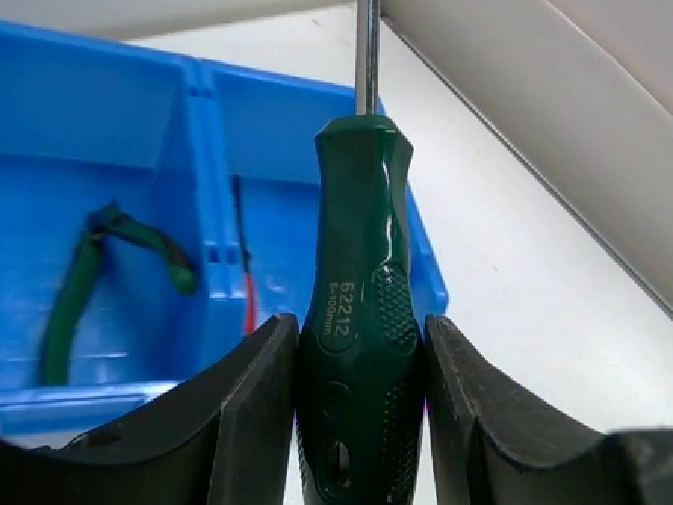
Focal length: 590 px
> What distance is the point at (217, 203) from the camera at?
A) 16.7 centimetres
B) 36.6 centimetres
B) 36.6 centimetres
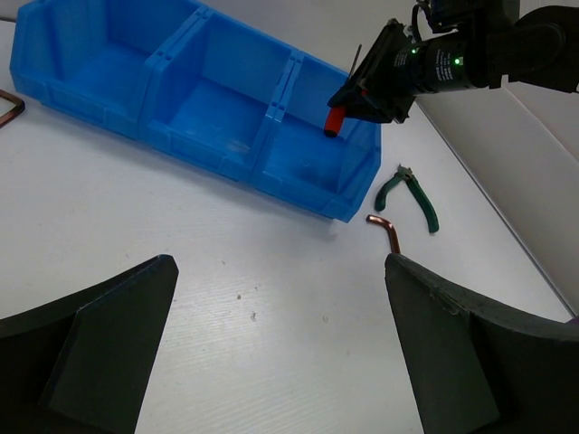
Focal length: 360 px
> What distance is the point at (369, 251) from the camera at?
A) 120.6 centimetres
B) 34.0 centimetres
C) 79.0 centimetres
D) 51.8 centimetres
D) 51.8 centimetres
